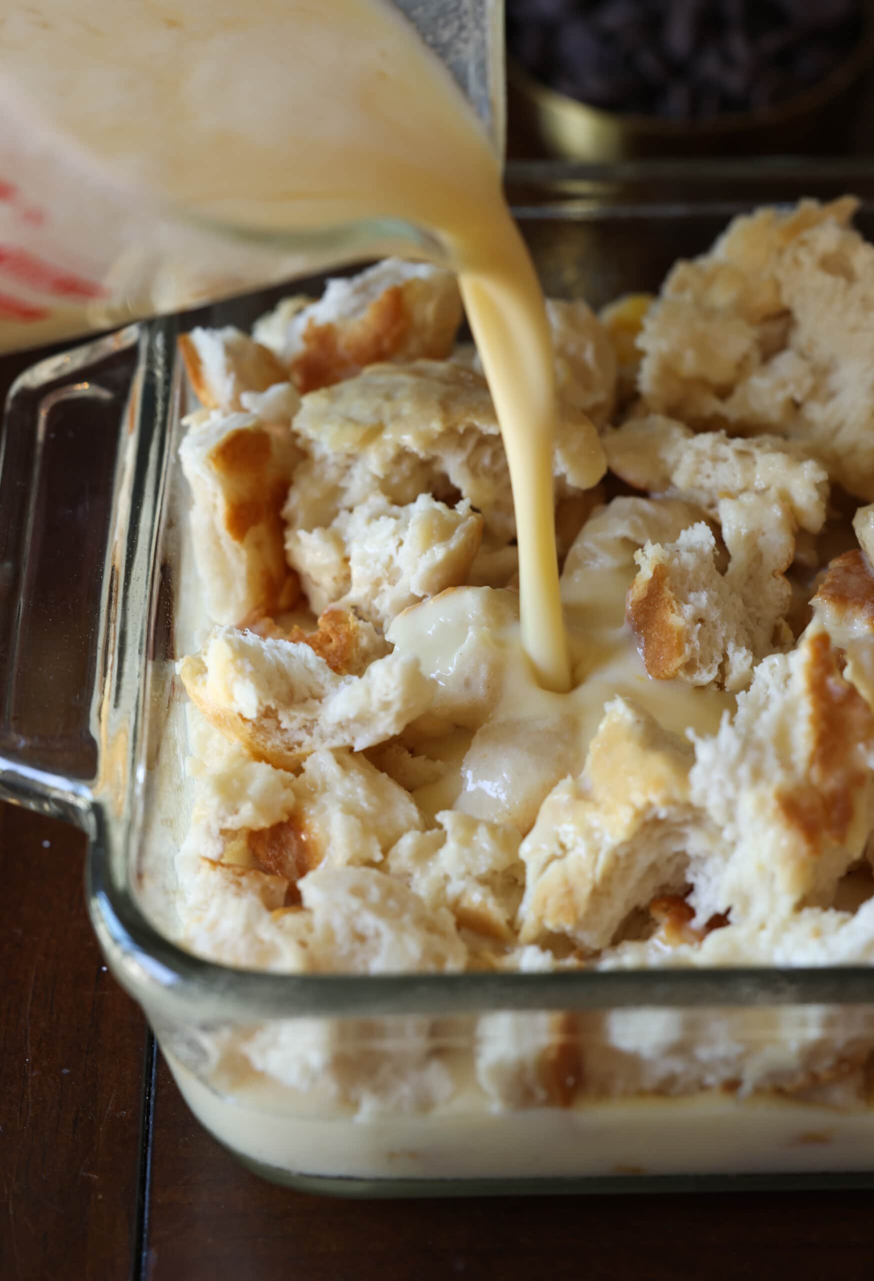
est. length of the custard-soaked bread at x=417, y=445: 75 millimetres
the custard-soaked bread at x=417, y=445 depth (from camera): 534 millimetres
